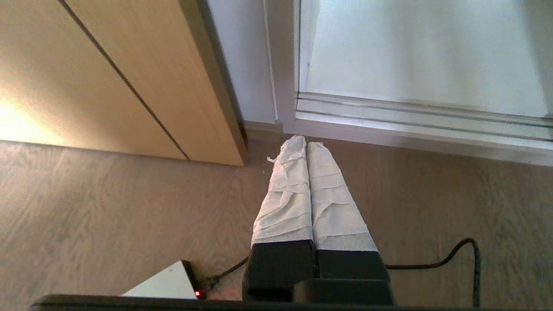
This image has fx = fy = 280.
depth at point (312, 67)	81.6 cm.
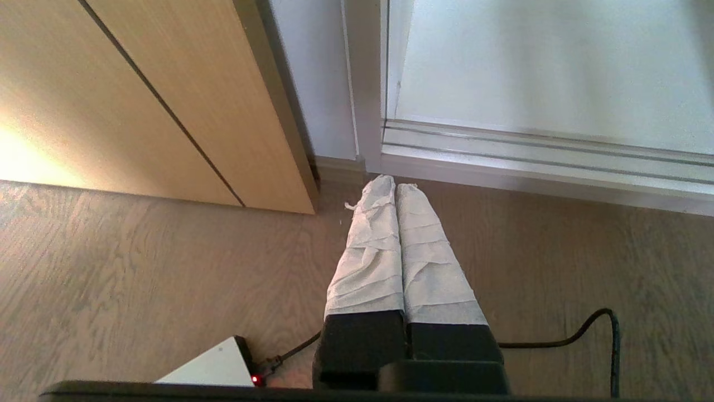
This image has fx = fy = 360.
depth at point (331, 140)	69.2 cm.
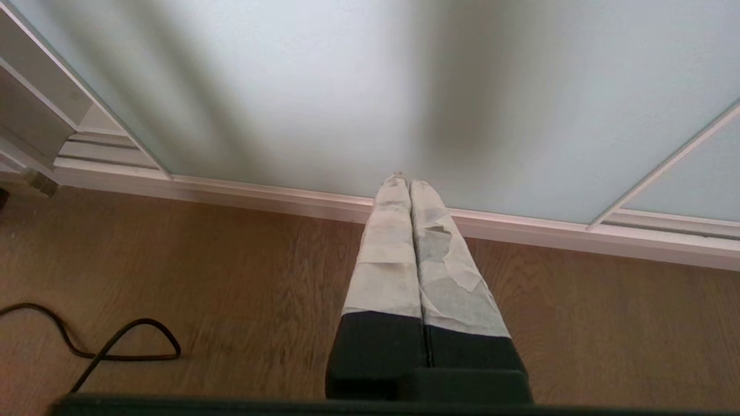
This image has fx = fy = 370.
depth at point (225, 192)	75.2 cm.
